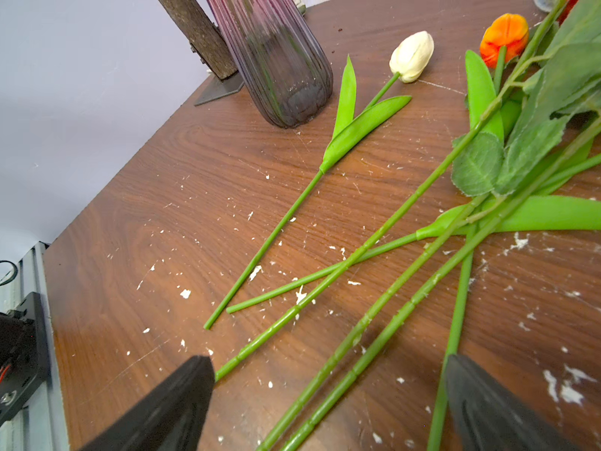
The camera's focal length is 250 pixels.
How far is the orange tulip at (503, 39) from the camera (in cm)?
19.6
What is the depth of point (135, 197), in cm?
45.8
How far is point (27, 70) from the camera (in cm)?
46.3
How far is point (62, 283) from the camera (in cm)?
40.1
